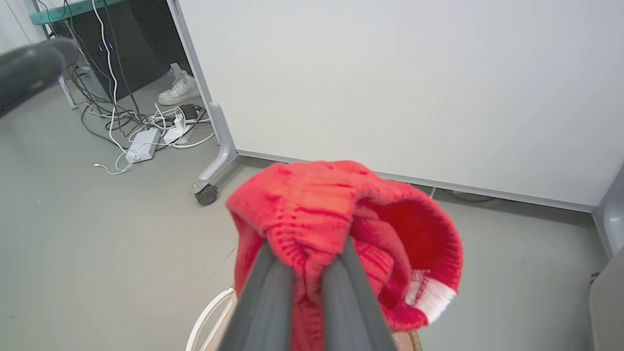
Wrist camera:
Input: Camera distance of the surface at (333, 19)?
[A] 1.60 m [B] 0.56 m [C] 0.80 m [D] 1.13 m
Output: [B]
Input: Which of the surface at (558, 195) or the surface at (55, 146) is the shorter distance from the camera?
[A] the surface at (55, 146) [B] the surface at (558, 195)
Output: [B]
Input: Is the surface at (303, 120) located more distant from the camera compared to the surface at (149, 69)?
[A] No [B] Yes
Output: [A]
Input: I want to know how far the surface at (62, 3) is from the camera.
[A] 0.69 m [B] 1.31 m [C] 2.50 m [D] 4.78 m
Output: [B]
